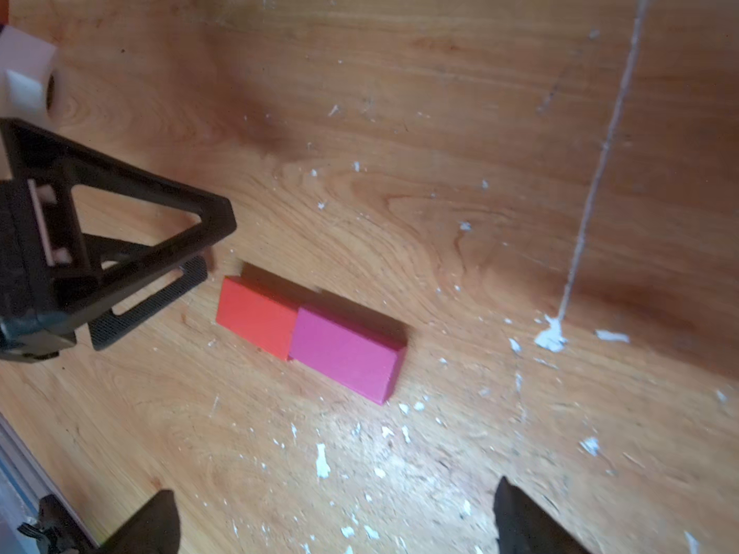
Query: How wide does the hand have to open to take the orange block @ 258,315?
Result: About 3.2cm.
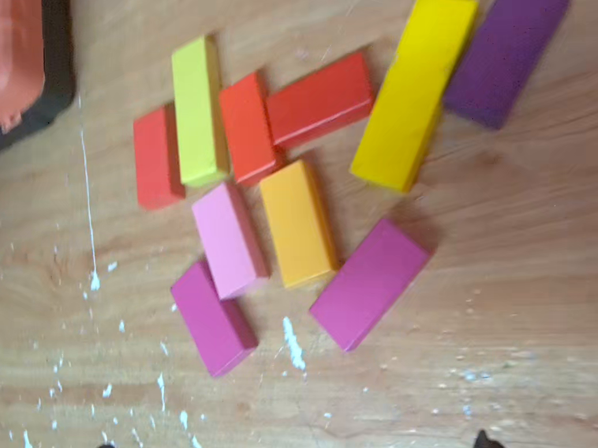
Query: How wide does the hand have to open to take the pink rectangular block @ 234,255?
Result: About 3.4cm.
